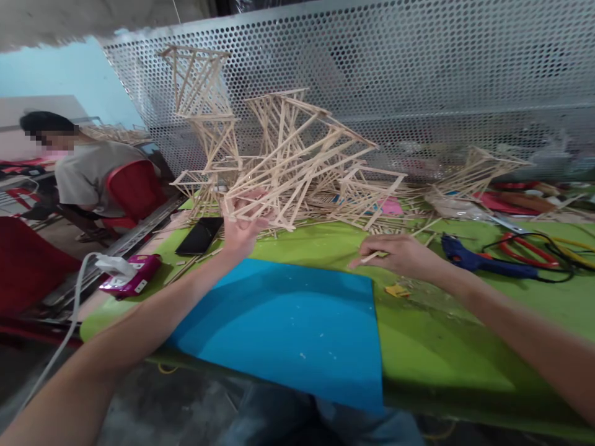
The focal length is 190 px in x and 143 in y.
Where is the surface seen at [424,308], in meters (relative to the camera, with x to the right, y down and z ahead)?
(0.188, 0.173, 0.329)

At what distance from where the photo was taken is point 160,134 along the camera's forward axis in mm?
545

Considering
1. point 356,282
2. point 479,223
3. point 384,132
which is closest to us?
point 356,282

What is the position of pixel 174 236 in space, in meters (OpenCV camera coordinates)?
(-0.318, 0.047, 0.460)

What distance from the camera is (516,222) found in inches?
21.37

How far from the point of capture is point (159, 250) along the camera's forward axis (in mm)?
414

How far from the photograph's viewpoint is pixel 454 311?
1.077 ft

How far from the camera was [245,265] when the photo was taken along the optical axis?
0.38 m

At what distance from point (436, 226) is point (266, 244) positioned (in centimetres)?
40.5

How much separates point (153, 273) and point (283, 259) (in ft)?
0.86

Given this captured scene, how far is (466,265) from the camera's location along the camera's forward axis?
39.7cm

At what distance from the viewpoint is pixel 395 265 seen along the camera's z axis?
0.30 meters

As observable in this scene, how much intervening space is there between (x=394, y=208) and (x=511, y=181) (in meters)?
0.45

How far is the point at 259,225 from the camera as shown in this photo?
0.26 metres

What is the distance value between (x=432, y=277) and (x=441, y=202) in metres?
0.41

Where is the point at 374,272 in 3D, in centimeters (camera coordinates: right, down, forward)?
(13.8, 12.3, 38.9)

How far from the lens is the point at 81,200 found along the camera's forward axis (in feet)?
2.94

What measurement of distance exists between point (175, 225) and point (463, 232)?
0.72 metres

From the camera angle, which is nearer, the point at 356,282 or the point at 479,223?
the point at 356,282

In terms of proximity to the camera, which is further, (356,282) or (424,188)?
(424,188)

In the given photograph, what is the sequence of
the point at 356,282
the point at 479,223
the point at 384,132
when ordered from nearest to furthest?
the point at 356,282 → the point at 479,223 → the point at 384,132

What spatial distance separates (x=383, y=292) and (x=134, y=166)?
150.1 centimetres
